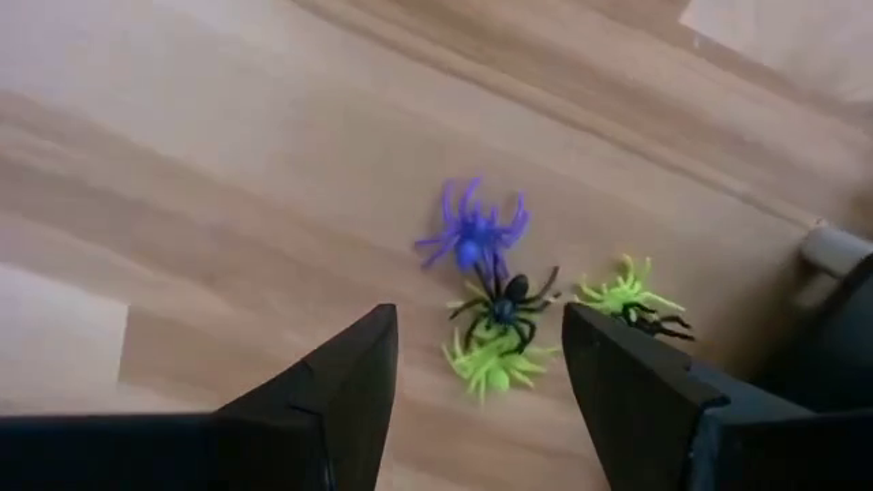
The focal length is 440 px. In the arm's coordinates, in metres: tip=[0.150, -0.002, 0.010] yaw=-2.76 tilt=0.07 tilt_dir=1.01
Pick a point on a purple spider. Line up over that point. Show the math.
Purple spider: at (480, 239)
Spot straight below the gripper: (485, 273)
Gap right in the picture: about -0.002 m
Gap up in the picture: about 0.011 m
Picture right, in the arm's axes = (cos(yaw), sin(yaw)) = (cos(-2.76), sin(-2.76)) = (-0.928, -0.372)
Picture up, in the arm's axes = (-sin(yaw), cos(yaw)) = (0.372, -0.928)
Move = gap right * picture right + gap up * picture up = -0.002 * (-0.928, -0.372) + 0.011 * (0.372, -0.928) = (0.006, -0.009) m
Target = tip + move = (0.150, -0.002) + (0.006, -0.009) = (0.156, -0.011) m
Distance to move = sqrt(0.006^2 + (-0.009)^2) = 0.011 m
Already lined up (within 0.02 m)? 0.011 < 0.02, so yes
